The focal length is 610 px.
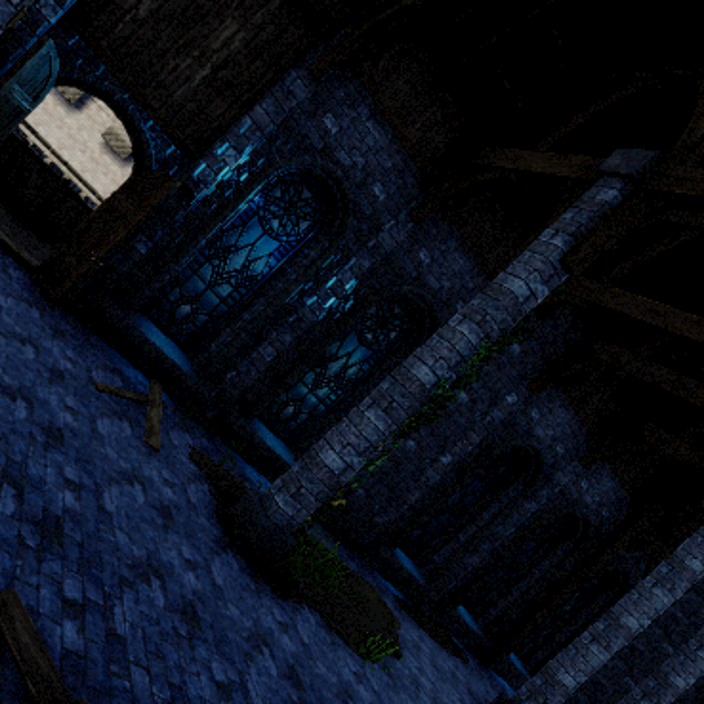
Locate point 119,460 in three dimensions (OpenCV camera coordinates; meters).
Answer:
(-2.55, 1.19, 6.38)

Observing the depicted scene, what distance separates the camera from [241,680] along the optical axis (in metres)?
4.97

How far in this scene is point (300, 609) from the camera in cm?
763

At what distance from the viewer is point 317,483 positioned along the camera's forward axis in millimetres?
7667

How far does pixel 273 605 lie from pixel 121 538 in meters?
2.53

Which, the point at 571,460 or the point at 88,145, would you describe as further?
the point at 88,145

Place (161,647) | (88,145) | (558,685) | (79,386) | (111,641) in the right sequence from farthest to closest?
(88,145) > (558,685) > (79,386) > (161,647) > (111,641)

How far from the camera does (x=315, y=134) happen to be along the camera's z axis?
9982 mm

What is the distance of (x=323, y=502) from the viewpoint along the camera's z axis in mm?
7837

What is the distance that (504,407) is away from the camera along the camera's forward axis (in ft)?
45.1

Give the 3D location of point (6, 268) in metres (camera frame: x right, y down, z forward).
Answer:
(-4.99, -1.20, 8.35)

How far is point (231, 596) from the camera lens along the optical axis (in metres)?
6.14

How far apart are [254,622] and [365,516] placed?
292 inches

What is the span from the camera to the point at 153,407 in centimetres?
855

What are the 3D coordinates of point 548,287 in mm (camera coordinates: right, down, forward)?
(2428, -801, 8046)

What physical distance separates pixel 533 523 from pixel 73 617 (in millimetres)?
13680

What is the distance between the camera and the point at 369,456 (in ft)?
25.8

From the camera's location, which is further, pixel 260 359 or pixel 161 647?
pixel 260 359

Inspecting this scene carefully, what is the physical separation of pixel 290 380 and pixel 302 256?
2.24m

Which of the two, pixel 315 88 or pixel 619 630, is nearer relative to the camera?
pixel 315 88

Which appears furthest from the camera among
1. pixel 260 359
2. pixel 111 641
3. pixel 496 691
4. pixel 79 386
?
pixel 496 691

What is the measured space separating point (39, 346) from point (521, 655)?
16.8m

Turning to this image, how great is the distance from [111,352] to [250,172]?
3.67m
